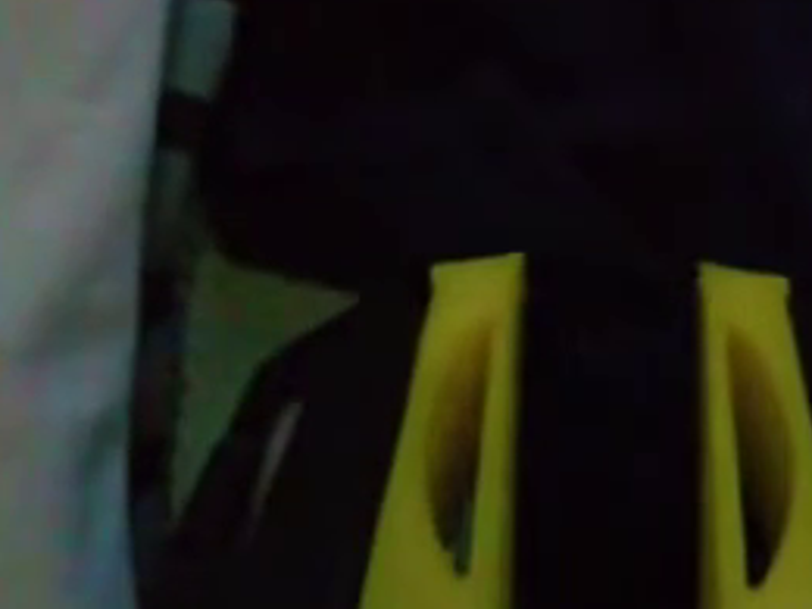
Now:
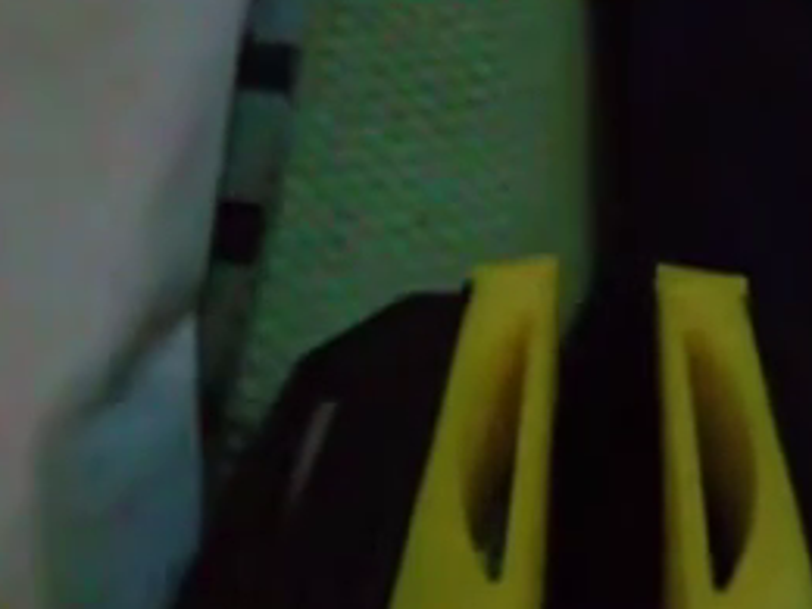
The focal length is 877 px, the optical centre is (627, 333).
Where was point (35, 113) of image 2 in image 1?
out of view
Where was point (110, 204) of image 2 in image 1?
[54, 95]
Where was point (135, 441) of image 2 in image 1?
[68, 309]
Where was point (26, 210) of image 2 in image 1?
out of view
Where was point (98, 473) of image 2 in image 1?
[30, 334]
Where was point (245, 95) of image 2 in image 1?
out of view
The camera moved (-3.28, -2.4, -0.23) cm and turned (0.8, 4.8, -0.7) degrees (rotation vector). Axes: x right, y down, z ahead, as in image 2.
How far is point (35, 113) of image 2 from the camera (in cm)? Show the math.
In image 1: out of view, so can't triangulate
Estimated depth ≈ 13.7 cm
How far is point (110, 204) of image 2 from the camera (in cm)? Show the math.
In image 1: (54, 95)
Lens distortion: too large to triangulate
Estimated depth ≈ 14.6 cm
